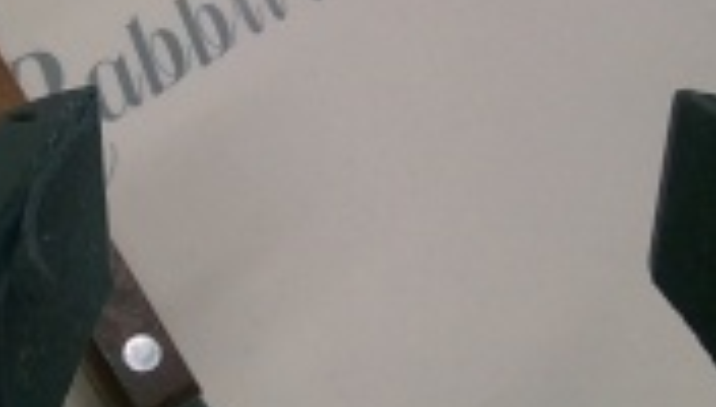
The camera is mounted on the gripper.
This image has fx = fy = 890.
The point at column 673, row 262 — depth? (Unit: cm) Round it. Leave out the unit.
11
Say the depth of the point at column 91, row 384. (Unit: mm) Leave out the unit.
141
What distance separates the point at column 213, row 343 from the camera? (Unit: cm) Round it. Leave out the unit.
15
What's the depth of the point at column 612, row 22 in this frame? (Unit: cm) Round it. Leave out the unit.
25
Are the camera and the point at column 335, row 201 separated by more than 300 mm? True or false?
false
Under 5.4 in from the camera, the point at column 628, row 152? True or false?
false
